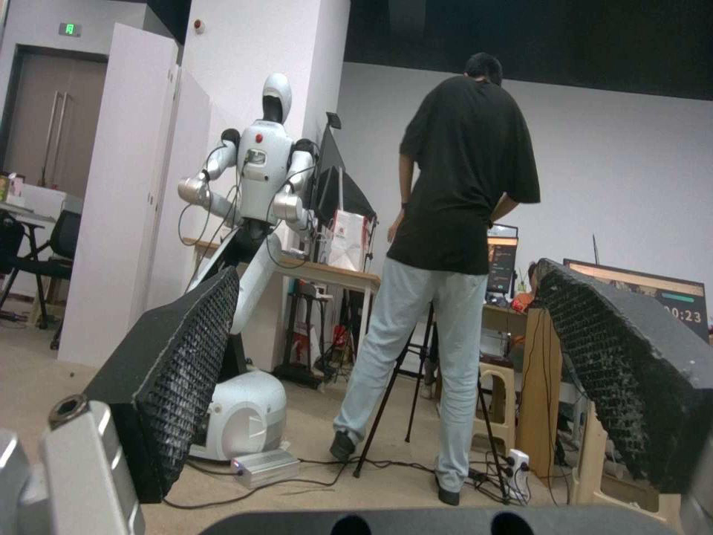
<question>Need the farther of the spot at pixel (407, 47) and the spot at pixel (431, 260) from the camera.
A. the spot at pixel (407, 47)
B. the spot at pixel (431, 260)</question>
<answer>A</answer>
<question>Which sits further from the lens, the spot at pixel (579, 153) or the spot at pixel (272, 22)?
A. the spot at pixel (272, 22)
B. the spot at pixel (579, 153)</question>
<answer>B</answer>
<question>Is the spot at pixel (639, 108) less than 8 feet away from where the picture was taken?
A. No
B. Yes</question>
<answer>A</answer>
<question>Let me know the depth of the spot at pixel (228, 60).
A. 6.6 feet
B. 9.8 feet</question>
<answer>B</answer>
